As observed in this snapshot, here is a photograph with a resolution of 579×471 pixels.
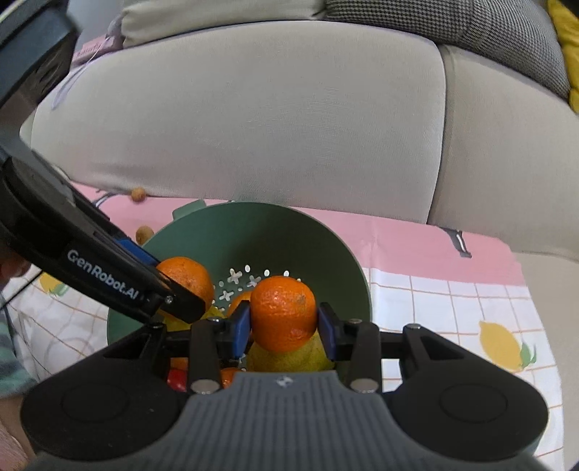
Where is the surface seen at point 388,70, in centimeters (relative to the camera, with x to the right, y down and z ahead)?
(14.9, -23.4, 29.8)

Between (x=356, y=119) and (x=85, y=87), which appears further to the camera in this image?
(x=85, y=87)

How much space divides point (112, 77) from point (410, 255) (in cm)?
58.5

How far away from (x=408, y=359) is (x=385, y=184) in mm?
324

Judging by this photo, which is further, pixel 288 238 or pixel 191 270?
pixel 288 238

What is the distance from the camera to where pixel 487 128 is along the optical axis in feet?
0.949

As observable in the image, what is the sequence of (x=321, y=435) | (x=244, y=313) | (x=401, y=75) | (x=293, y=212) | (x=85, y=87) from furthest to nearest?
(x=85, y=87) > (x=401, y=75) > (x=293, y=212) > (x=244, y=313) > (x=321, y=435)

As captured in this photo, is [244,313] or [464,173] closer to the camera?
[244,313]

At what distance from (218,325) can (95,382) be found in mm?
51

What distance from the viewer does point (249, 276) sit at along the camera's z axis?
10.62 inches

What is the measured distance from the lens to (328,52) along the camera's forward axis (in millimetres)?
303

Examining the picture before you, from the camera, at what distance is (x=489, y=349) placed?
195mm

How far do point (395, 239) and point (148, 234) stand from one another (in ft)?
1.031

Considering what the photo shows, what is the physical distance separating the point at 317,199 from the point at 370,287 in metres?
0.161

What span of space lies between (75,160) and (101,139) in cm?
11.1

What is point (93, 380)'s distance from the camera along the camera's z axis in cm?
4.8

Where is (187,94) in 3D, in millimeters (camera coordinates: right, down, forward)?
(-144, -223, 350)

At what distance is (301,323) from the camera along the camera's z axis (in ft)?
0.387

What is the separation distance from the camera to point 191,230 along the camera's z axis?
23.5 cm

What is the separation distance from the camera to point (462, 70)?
27.3cm

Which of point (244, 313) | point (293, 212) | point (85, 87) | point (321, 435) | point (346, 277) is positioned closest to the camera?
point (321, 435)

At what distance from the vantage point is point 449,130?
0.310 meters

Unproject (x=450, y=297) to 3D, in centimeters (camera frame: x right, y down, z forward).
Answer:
(18.7, 6.4, 25.0)
